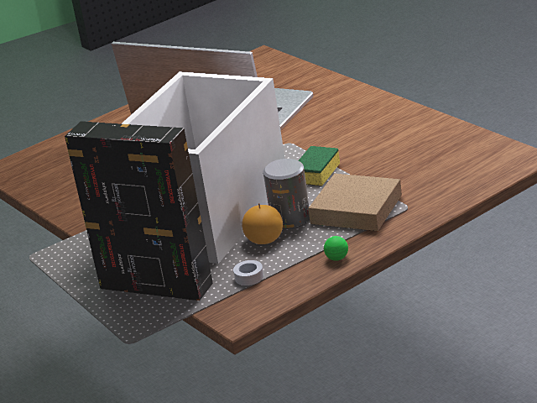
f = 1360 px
Estimate how far the sponge at (x=319, y=164) lies from pixel (x=160, y=62) in the physical scene. Measure in metres. Round it. Leave out the unit. Answer: 0.4
how far between pixel (x=135, y=285) and the box at (x=355, y=201)
Measure in metres. Round it. Leave out the unit. Answer: 0.4
what depth is the sponge at (x=319, y=164) at
Measure in metres. Round it. Leave out the unit. Answer: 2.6
Could you estimate how far the box at (x=355, y=201) is from the camera (metres)? Round it. Leave out the unit. Answer: 2.5
dist pixel (x=401, y=195) to pixel (x=111, y=223) (metres)? Round it. Leave out the unit. Answer: 0.6
At what distance from the camera does pixel (x=135, y=285) appear (metres)? Round it. Leave out the unit. Answer: 2.4
Of the two, pixel (x=448, y=3) and pixel (x=63, y=232), which one is farther back? Answer: pixel (x=448, y=3)
